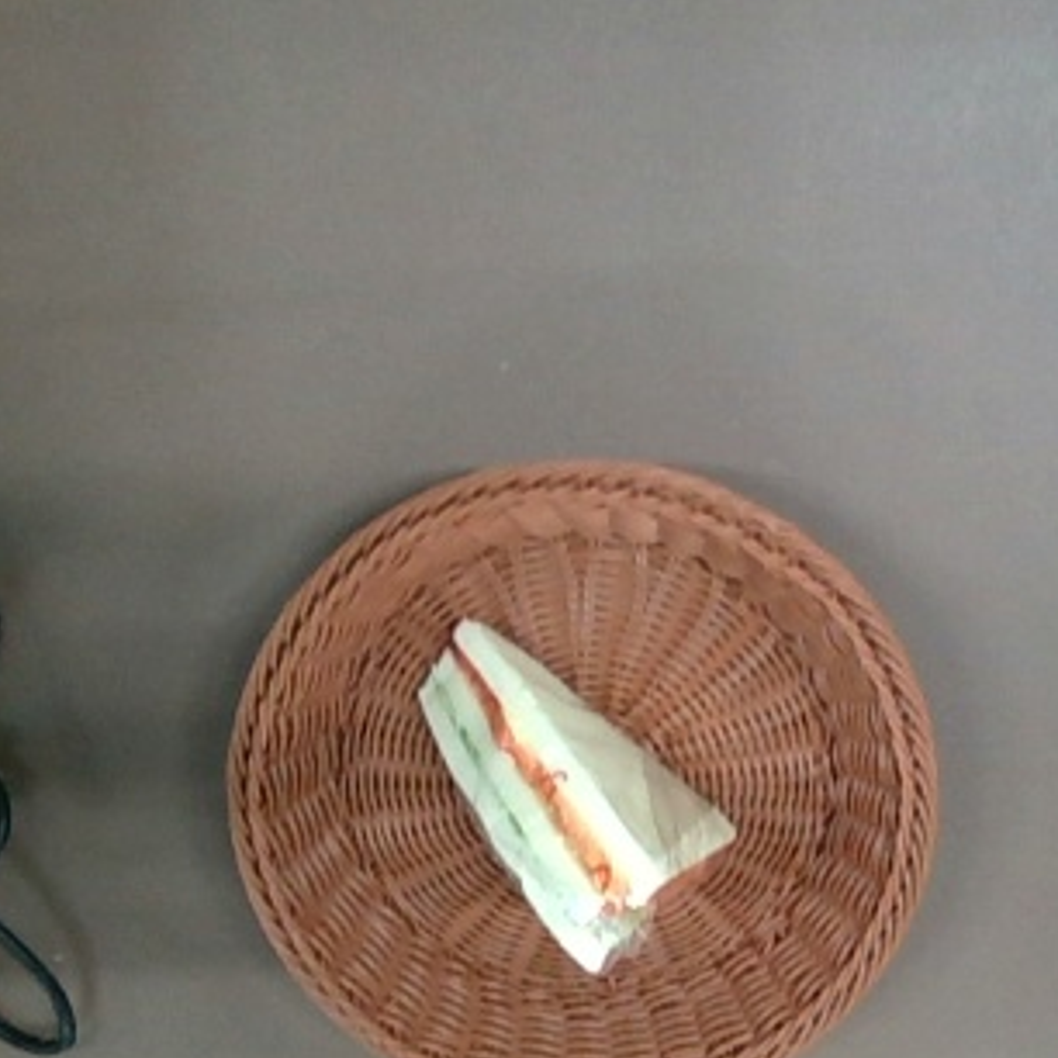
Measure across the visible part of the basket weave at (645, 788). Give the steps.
Physical span ≈ 29.0 cm
Endpoints: (229, 788), (935, 788)
Span in pixels = 935 - 229 = 706 px
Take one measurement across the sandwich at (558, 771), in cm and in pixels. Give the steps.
Physical span ≈ 6.8 cm
Endpoints: (491, 847), (604, 721)
Span in pixels = sqrt((604 - 491)^2 + (847 - 721)^2) = 169 px
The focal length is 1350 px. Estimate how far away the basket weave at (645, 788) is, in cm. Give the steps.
Distance = focal length * physical span / span in pixels = 1350 * 29.0 / 706 = 55.5 cm
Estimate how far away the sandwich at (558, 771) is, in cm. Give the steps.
Distance = focal length * physical span / span in pixels = 1350 * 6.8 / 169 = 54.3 cm
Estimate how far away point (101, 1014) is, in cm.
64.3
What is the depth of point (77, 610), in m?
0.583
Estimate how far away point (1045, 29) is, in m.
0.515
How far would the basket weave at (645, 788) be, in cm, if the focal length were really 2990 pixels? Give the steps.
Distance = focal length * physical span / span in pixels = 2990 * 29.0 / 706 = 122.8 cm
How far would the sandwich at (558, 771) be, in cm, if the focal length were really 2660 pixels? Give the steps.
Distance = focal length * physical span / span in pixels = 2660 * 6.8 / 169 = 107.0 cm
